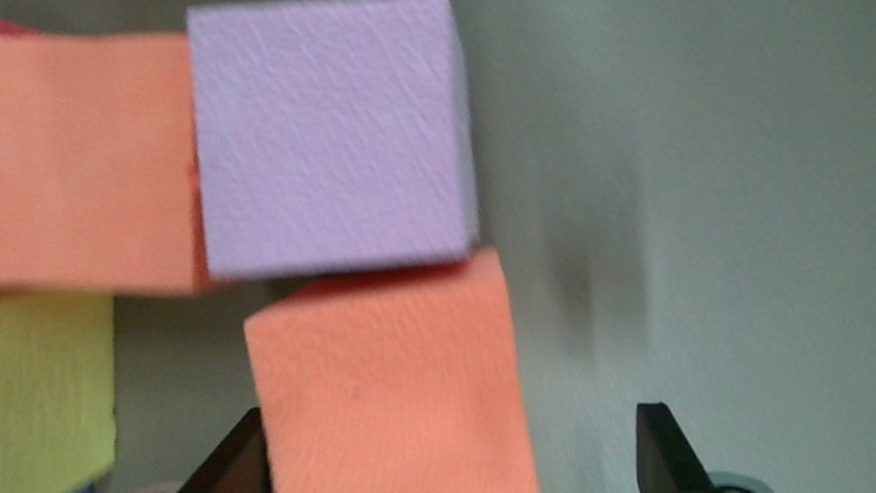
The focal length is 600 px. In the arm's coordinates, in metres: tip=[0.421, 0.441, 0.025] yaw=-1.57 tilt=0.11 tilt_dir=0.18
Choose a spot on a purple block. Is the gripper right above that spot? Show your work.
Purple block: at (333, 106)
Going straight down, the gripper lands at: (461, 412)
Offset right in the image ≈ -0.025 m
Offset up in the image ≈ 0.080 m
Image right, in the arm's axes = (cos(yaw), sin(yaw)) = (cos(-1.57), sin(-1.57)) = (0.001, -1.000)
Image up, in the arm's axes = (-sin(yaw), cos(yaw)) = (1.000, 0.001)
Move = offset right × image right + offset up × image up = -0.025 × (0.001, -1.000) + 0.080 × (1.000, 0.001) = (0.080, 0.025) m
Target = tip + move = (0.421, 0.441) + (0.080, 0.025) = (0.501, 0.466) m
Length of the move = √(0.080² + 0.025²) = 0.084 m
Lined up (within 0.02 m)? 0.084 ≥ 0.02, so no
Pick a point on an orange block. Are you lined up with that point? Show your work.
Orange block: at (401, 459)
Going straight down, the gripper lands at: (461, 412)
Offset right in the image ≈ -0.010 m
Offset up in the image ≈ 0.004 m
Image right, in the arm's axes = (cos(yaw), sin(yaw)) = (cos(-1.57), sin(-1.57)) = (0.001, -1.000)
Image up, in the arm's axes = (-sin(yaw), cos(yaw)) = (1.000, 0.001)
Move = offset right × image right + offset up × image up = -0.010 × (0.001, -1.000) + 0.004 × (1.000, 0.001) = (0.004, 0.010) m
Target = tip + move = (0.421, 0.441) + (0.004, 0.010) = (0.425, 0.451) m
Length of the move = √(0.004² + 0.010²) = 0.011 m
Lined up (within 0.02 m)? 0.011 < 0.02, so yes
